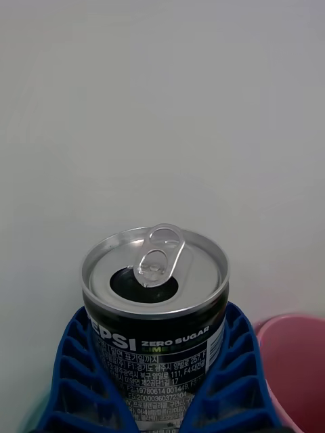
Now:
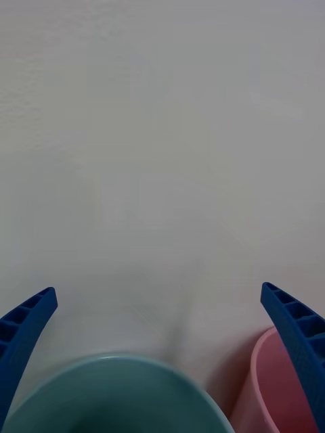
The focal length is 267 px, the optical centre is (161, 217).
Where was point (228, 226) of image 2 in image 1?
[231, 225]
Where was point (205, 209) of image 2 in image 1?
[210, 209]
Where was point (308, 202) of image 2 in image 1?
[303, 200]
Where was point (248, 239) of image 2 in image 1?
[249, 235]
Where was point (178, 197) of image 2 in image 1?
[185, 199]
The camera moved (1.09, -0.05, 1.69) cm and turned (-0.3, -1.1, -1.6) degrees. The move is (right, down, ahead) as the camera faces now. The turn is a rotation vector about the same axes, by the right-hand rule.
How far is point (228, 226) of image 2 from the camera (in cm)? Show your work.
Same point in image 1: (231, 225)
Lens distortion: small
Without the rotation = (231, 225) rotated by (0.3, 1.1, 1.6) degrees = (236, 226)
Disparity in x = 236 − 228 = 8 px, too small to triangulate
Depth ≈ 20.4 cm
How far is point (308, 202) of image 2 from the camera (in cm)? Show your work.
Same point in image 1: (303, 200)
Lens distortion: small
Without the rotation = (303, 200) rotated by (0.3, 1.1, 1.6) degrees = (310, 202)
Disparity in x = 310 − 308 = 2 px, too small to triangulate
Depth ≈ 21.9 cm
